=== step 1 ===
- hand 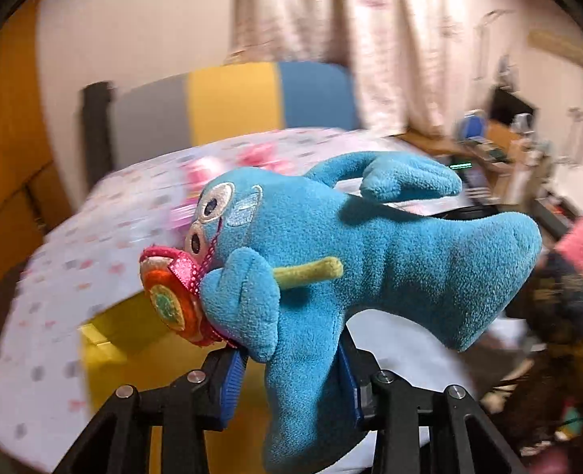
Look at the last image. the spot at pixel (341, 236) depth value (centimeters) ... 9
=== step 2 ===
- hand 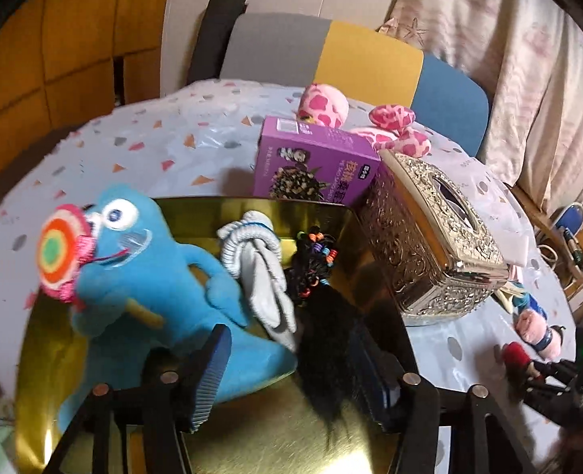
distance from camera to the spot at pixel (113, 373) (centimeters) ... 10
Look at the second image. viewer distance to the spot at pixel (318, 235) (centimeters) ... 22
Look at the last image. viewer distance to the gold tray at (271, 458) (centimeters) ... 11
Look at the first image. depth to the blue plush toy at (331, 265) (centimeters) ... 8
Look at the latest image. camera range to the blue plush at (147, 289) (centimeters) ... 12
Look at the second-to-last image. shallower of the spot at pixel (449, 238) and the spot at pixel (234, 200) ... spot at pixel (449, 238)
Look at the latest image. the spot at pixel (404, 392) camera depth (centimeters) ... 6
